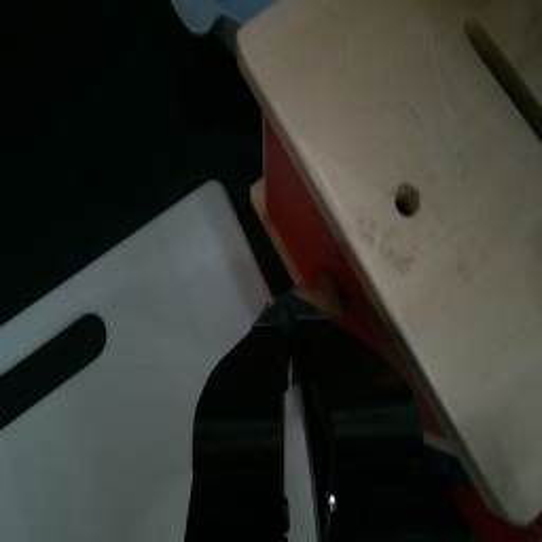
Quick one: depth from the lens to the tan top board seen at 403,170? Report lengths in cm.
10.3

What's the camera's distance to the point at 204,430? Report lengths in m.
0.071

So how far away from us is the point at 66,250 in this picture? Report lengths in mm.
217

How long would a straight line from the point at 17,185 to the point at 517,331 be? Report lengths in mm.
287

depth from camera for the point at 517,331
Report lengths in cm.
9.4

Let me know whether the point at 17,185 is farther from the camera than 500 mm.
no

